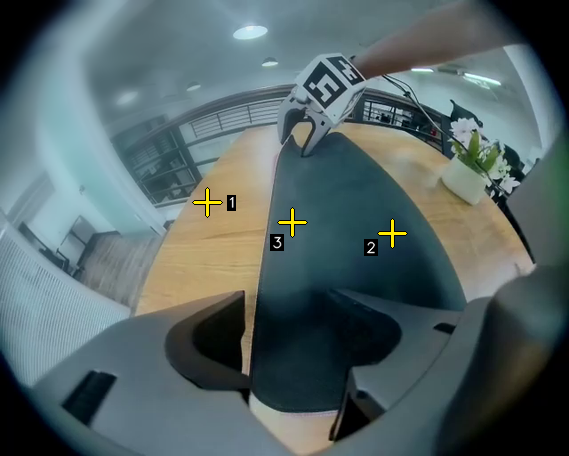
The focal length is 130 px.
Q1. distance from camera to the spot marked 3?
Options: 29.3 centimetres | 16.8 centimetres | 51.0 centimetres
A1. 16.8 centimetres

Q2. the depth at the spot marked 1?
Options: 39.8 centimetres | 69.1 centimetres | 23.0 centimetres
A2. 23.0 centimetres

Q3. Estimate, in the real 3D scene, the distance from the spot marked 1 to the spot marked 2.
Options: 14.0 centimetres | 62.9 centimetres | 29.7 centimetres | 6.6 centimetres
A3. 29.7 centimetres

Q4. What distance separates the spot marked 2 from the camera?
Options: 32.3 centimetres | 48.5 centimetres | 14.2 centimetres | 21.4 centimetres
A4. 14.2 centimetres

